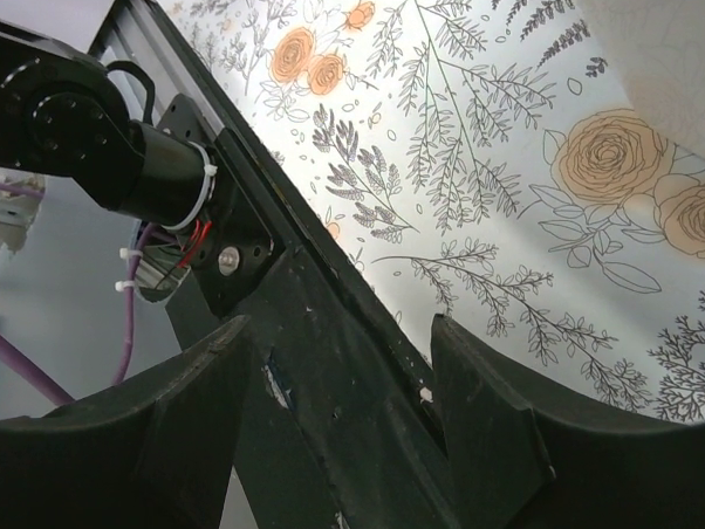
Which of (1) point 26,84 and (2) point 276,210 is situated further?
(2) point 276,210

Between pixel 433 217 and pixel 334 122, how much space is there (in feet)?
0.311

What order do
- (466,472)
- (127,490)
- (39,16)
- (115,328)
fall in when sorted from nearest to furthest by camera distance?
(127,490)
(466,472)
(115,328)
(39,16)

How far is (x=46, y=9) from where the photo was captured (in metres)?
0.469

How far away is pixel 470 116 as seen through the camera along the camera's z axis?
0.221 metres

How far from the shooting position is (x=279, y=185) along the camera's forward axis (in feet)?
0.972

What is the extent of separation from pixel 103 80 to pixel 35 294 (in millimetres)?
370

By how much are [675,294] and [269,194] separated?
22.5cm

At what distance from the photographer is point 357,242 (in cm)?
24.7

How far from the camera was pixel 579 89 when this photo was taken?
19.3 cm

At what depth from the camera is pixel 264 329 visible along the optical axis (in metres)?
0.279

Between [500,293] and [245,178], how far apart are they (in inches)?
7.71

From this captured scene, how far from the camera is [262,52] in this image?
33.0 cm

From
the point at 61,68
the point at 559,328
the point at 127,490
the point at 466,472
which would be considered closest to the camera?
the point at 127,490

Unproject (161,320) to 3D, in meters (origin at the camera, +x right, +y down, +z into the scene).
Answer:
(-0.145, 0.042, 0.345)

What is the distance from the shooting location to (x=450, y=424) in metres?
0.123

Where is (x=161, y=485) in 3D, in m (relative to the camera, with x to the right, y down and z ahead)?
(-0.032, 0.037, 0.076)

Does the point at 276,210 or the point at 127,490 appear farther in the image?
the point at 276,210

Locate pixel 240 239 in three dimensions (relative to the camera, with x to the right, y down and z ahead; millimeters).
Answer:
(-73, -16, 300)

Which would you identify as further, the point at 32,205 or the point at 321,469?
the point at 32,205

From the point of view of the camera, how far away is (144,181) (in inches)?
11.04

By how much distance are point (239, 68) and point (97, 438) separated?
338 millimetres

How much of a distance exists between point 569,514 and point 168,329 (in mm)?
322
